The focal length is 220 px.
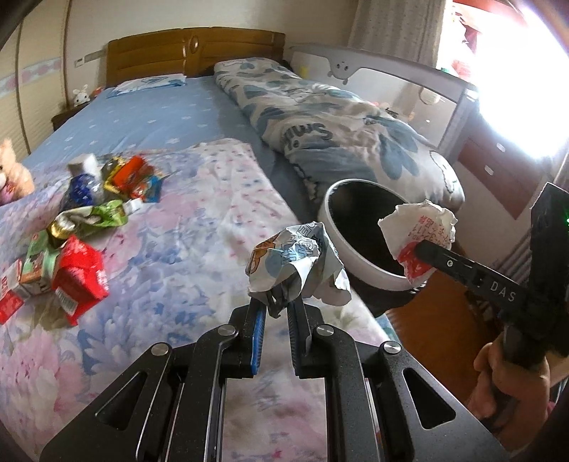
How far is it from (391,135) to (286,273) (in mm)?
582

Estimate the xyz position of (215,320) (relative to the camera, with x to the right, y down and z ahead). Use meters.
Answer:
(-0.053, 0.078, 0.183)

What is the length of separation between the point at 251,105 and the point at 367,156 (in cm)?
56.3

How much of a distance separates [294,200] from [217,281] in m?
0.27

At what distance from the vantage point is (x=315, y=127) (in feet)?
1.48

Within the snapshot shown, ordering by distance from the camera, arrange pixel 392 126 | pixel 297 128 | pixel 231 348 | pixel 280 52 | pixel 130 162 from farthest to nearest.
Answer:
pixel 280 52, pixel 392 126, pixel 297 128, pixel 130 162, pixel 231 348

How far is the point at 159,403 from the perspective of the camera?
0.130 ft

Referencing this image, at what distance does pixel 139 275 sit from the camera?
0.651 ft

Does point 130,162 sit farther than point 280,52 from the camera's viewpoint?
No

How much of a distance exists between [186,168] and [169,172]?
1.19 inches

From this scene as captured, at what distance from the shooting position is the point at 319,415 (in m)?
0.13

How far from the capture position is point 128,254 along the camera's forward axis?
0.21 metres

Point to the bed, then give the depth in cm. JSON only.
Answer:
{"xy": [199, 227], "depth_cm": 25.9}

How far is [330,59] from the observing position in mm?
1148

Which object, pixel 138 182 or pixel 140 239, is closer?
pixel 140 239

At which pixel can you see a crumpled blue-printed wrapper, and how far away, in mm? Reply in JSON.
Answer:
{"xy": [294, 263], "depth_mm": 93}

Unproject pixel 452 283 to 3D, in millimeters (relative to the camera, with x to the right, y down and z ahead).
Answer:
(1186, 330, 1073)

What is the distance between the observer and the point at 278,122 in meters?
0.57

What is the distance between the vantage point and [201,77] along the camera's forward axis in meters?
1.55
